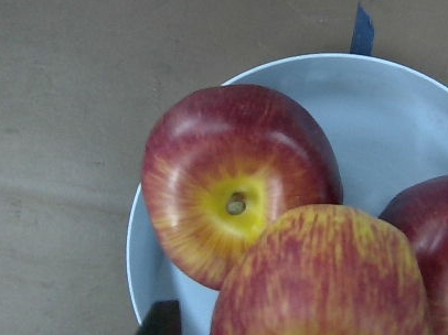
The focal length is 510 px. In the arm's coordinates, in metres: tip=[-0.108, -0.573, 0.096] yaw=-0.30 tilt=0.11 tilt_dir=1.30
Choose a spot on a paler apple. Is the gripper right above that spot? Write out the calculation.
Paler apple: at (322, 301)
Spot straight below the gripper: (335, 311)
Error right in the image ~ -0.005 m
Error up in the image ~ 0.017 m
Image right, in the arm's axes = (cos(yaw), sin(yaw)) = (cos(-0.30), sin(-0.30)) = (0.955, -0.296)
Image up, in the arm's axes = (-sin(yaw), cos(yaw)) = (0.296, 0.955)
Move = error right * image right + error up * image up = -0.005 * (0.955, -0.296) + 0.017 * (0.296, 0.955) = (0.000, 0.018) m
Goal = tip + move = (-0.108, -0.573) + (0.000, 0.018) = (-0.108, -0.555) m
Distance to move = sqrt(0.000**2 + 0.018**2) = 0.018 m
Lined up (within 0.02 m)? 0.018 < 0.02, so yes
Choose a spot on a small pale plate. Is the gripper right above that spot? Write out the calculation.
Small pale plate: at (405, 116)
Spot straight below the gripper: (335, 311)
Error right in the image ~ 0.037 m
Error up in the image ~ 0.063 m
Image right, in the arm's axes = (cos(yaw), sin(yaw)) = (cos(-0.30), sin(-0.30)) = (0.955, -0.296)
Image up, in the arm's axes = (-sin(yaw), cos(yaw)) = (0.296, 0.955)
Move = error right * image right + error up * image up = 0.037 * (0.955, -0.296) + 0.063 * (0.296, 0.955) = (0.054, 0.049) m
Goal = tip + move = (-0.108, -0.573) + (0.054, 0.049) = (-0.054, -0.524) m
Distance to move = sqrt(0.054**2 + 0.049**2) = 0.073 m
Lined up (within 0.02 m)? 0.073 >= 0.02, so no
